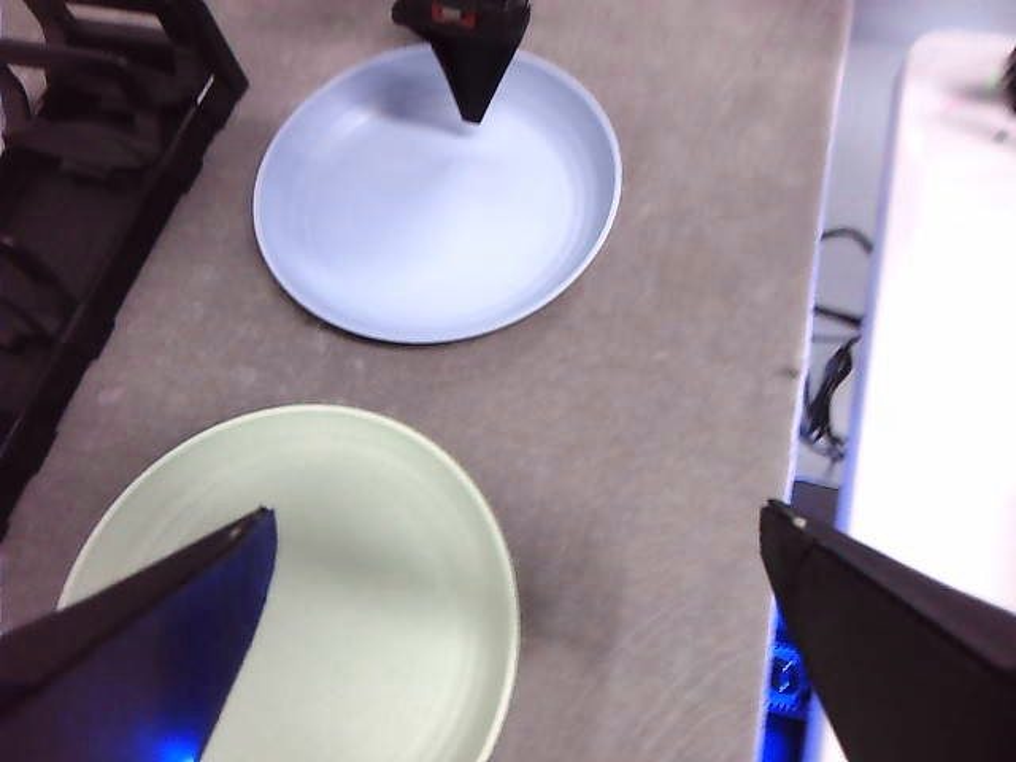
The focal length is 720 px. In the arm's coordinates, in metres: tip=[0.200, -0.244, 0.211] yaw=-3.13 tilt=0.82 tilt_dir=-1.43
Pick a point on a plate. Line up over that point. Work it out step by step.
Plate: pixel (418, 226)
Spot straight below the gripper: (585, 644)
Gap right in the image: about -0.082 m
Gap up in the image: about 0.223 m
Image right, in the arm's axes = (cos(yaw), sin(yaw)) = (cos(-3.13), sin(-3.13)) = (-1.000, -0.012)
Image up, in the arm's axes = (-sin(yaw), cos(yaw)) = (0.012, -1.000)
Move = gap right * image right + gap up * image up = -0.082 * (-1.000, -0.012) + 0.223 * (0.012, -1.000) = (0.085, -0.222) m
Target = tip + move = (0.200, -0.244) + (0.085, -0.222) = (0.285, -0.466) m
Length of the move = sqrt(0.085^2 + (-0.222)^2) = 0.238 m
Lined up before moving (within 0.02 m)? 0.238 >= 0.02, so no
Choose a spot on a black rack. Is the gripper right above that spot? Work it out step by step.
Black rack: pixel (100, 162)
Spot straight below the gripper: (585, 644)
Gap right in the image: about -0.271 m
Gap up in the image: about 0.272 m
Image right, in the arm's axes = (cos(yaw), sin(yaw)) = (cos(-3.13), sin(-3.13)) = (-1.000, -0.012)
Image up, in the arm's axes = (-sin(yaw), cos(yaw)) = (0.012, -1.000)
Move = gap right * image right + gap up * image up = -0.271 * (-1.000, -0.012) + 0.272 * (0.012, -1.000) = (0.274, -0.269) m
Target = tip + move = (0.200, -0.244) + (0.274, -0.269) = (0.474, -0.513) m
Length of the move = sqrt(0.274^2 + (-0.269)^2) = 0.384 m
Lined up (within 0.02 m)? 0.384 >= 0.02, so no
